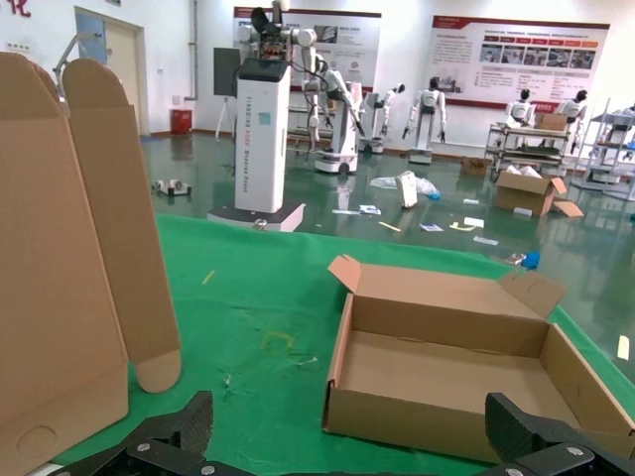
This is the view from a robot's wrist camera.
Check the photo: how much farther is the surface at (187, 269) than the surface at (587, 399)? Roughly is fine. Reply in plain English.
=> Something like 25 cm.
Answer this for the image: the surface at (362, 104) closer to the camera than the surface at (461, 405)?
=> nope
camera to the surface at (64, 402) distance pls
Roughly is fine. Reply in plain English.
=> 32 cm from the camera.
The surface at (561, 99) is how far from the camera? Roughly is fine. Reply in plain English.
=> Close to 531 cm.
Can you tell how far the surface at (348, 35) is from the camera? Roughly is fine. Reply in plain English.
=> It's about 572 cm away.
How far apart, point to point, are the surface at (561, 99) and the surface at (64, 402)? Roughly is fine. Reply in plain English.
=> The distance is about 646 cm.
